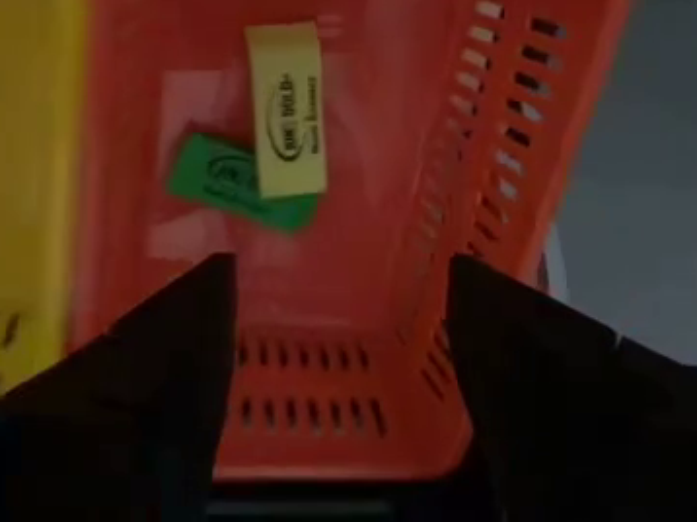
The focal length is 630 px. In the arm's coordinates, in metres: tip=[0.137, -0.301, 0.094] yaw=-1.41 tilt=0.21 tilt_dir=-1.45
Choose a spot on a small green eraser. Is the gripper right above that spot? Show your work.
Small green eraser: at (215, 180)
Going straight down, the gripper lands at: (268, 146)
Offset right in the picture ≈ -0.015 m
Offset up in the picture ≈ -0.013 m
Picture right, in the arm's axes = (cos(yaw), sin(yaw)) = (cos(-1.41), sin(-1.41)) = (0.160, -0.987)
Picture up, in the arm's axes = (-sin(yaw), cos(yaw)) = (0.987, 0.160)
Move = offset right × picture right + offset up × picture up = -0.015 × (0.160, -0.987) + (-0.013) × (0.987, 0.160) = (-0.015, 0.013) m
New position = tip + move = (0.137, -0.301) + (-0.015, 0.013) = (0.122, -0.288) m
Distance to move = √((-0.015)² + 0.013²) = 0.01985 m
Lined up (within 0.02 m)? 0.01985 < 0.02, so yes
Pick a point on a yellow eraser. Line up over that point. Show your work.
Yellow eraser: at (283, 45)
Going straight down, the gripper lands at: (268, 146)
Offset right in the picture ≈ 0.004 m
Offset up in the picture ≈ 0.030 m
Picture right, in the arm's axes = (cos(yaw), sin(yaw)) = (cos(-1.41), sin(-1.41)) = (0.160, -0.987)
Picture up, in the arm's axes = (-sin(yaw), cos(yaw)) = (0.987, 0.160)
Move = offset right × picture right + offset up × picture up = 0.004 × (0.160, -0.987) + 0.030 × (0.987, 0.160) = (0.030, 0.001) m
New position = tip + move = (0.137, -0.301) + (0.030, 0.001) = (0.167, -0.300) m
Distance to move = √(0.030² + 0.001²) = 0.030 m
Lined up before moving (within 0.02 m)? 0.030 ≥ 0.02, so no
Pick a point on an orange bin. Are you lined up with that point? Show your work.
Orange bin: at (470, 12)
Going straight down, the gripper lands at: (268, 146)
Offset right in the picture ≈ 0.063 m
Offset up in the picture ≈ 0.036 m
Picture right, in the arm's axes = (cos(yaw), sin(yaw)) = (cos(-1.41), sin(-1.41)) = (0.160, -0.987)
Picture up, in the arm's axes = (-sin(yaw), cos(yaw)) = (0.987, 0.160)
Move = offset right × picture right + offset up × picture up = 0.063 × (0.160, -0.987) + 0.036 × (0.987, 0.160) = (0.046, -0.056) m
New position = tip + move = (0.137, -0.301) + (0.046, -0.056) = (0.183, -0.357) m
Distance to move = √(0.046² + (-0.056)²) = 0.072 m
Lined up (within 0.02 m)? 0.072 ≥ 0.02, so no
